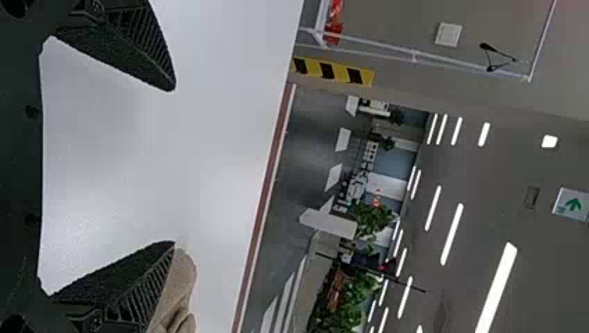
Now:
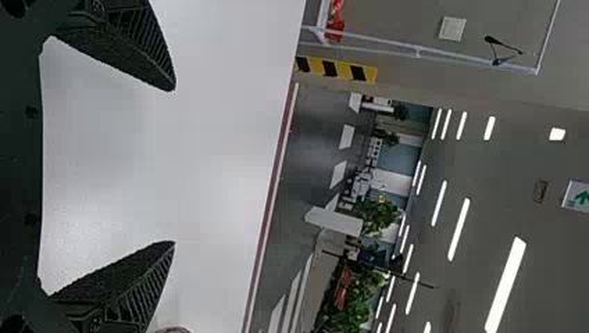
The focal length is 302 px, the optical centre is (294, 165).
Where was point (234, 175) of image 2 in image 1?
[227, 170]
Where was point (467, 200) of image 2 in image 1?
[460, 205]
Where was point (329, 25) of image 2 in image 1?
[328, 28]
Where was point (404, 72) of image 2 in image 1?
[401, 76]
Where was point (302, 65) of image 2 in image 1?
[299, 67]
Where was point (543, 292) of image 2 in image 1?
[533, 297]
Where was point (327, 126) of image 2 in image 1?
[322, 129]
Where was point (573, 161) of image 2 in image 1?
[564, 169]
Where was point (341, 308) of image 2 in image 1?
[333, 311]
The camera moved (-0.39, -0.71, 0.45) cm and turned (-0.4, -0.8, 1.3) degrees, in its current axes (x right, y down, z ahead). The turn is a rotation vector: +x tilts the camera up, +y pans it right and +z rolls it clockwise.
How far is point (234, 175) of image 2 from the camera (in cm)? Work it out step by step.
In image 1: (227, 170)
Lens distortion: small
Corrected for the turn = (227, 170) rotated by (0.4, 0.8, -1.3) degrees = (232, 169)
Shift in y = 169 - 175 = -6 px, too small to triangulate
Depth by eye ~ 36.9 cm
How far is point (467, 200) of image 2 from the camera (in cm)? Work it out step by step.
In image 1: (460, 205)
Lens distortion: small
Corrected for the turn = (460, 205) rotated by (0.4, 0.8, -1.3) degrees = (466, 199)
Shift in x = 466 - 467 = -1 px, too small to triangulate
Depth by eye ~ 564.4 cm
